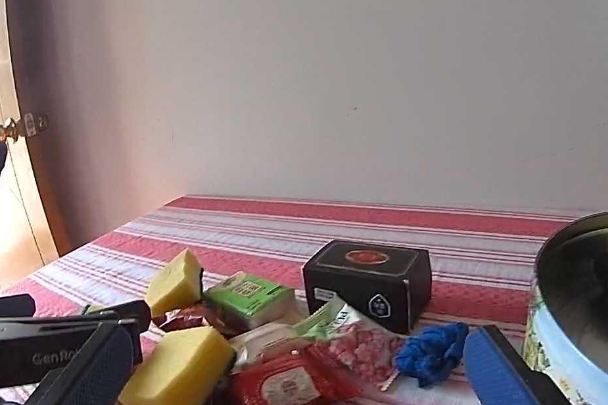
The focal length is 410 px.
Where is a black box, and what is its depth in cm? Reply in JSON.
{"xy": [385, 281], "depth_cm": 27.8}
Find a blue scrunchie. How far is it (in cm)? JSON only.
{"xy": [429, 355], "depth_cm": 23.7}
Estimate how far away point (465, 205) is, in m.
0.491
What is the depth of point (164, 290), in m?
0.324
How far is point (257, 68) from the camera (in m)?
0.565
